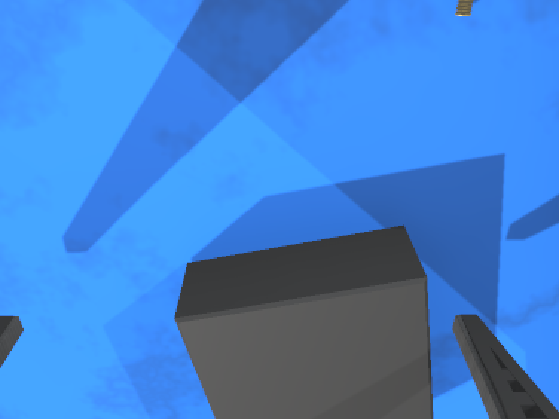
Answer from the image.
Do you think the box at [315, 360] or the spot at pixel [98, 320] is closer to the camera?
I'd say the box at [315, 360].
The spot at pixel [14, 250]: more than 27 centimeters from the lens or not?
no
